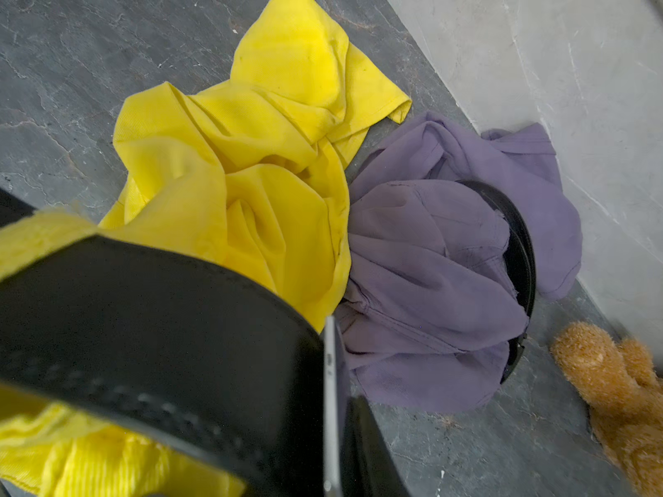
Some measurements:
What is the distance between the camera and the black belt seen at <138, 310>? Tell me briefly.
Answer: Depth: 2.3 in.
Now determine: the spot at pixel <533, 92> or the spot at pixel <122, 156>, which is farther from the camera? Tell me briefly.
Answer: The spot at pixel <533, 92>, by depth.
Which sits further from the lens, the spot at pixel <284, 125> or the spot at pixel <563, 89>? Tell me briefly.
Answer: The spot at pixel <563, 89>, I'd say.
